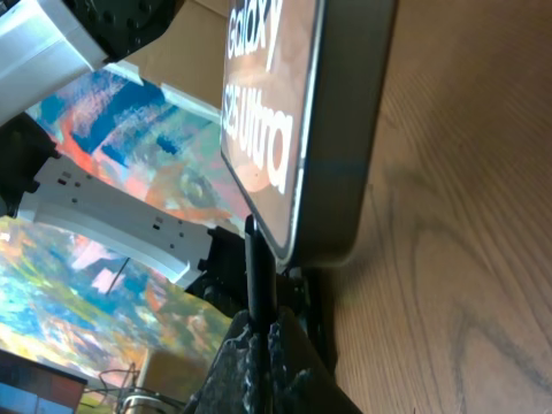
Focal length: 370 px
How far does the camera sit from the surface at (386, 202)?
[A] 96.2 cm [B] 44.8 cm [C] 206.7 cm
-> B
Looking at this photo, what's the depth of the surface at (176, 191)?
[A] 196.5 cm [B] 110.5 cm
-> B
How far from the camera would you say the surface at (416, 280) is?
[A] 35.4 cm [B] 54.0 cm
-> A
The surface at (53, 124): less than 40 cm from camera?
[A] No [B] Yes
-> A
